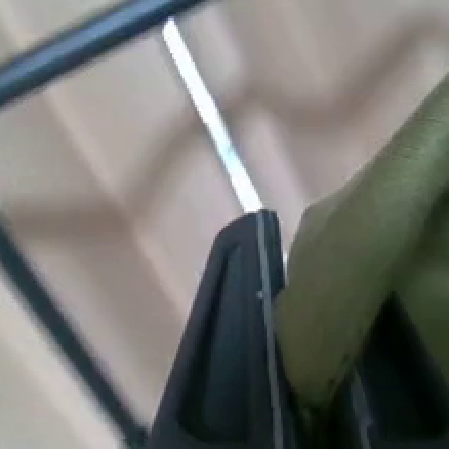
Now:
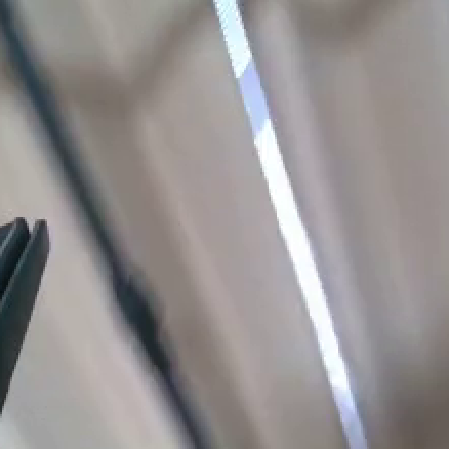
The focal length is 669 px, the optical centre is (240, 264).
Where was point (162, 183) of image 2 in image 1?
[169, 297]
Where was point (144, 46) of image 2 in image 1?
[133, 171]
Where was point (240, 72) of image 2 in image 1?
[234, 191]
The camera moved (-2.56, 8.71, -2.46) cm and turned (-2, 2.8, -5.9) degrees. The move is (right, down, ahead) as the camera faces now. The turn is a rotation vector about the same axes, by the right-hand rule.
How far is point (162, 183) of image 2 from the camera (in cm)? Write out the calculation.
In image 1: (169, 297)
Lens distortion: small
With the camera's turn undone = (169, 297) rotated by (2, -2.8, 5.9) degrees = (134, 265)
Disparity in y = 265 - 183 = 82 px
Pixels from centre = 265 - 264 = 1 px
Depth = (focal length * move down - pixels from centre * move ahead) / disparity = (669 * 8.71 - 1 * (-2.46)) / 82 = (5826.99 - (-2.46)) / 82 = 5829.45 / 82 = 71.1 cm
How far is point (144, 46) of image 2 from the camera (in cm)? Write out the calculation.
In image 1: (133, 171)
Lens distortion: small
With the camera's turn undone = (133, 171) rotated by (2, -2.8, 5.9) degrees = (110, 134)
Disparity in y = 134 - 46 = 88 px
Pixels from centre = 134 - 264 = -130 px
Depth = (focal length * move down - pixels from centre * move ahead) / disparity = (669 * 8.71 - (-130) * (-2.46)) / 88 = (5826.99 - 319.8) / 88 = 5507.19 / 88 = 62.6 cm
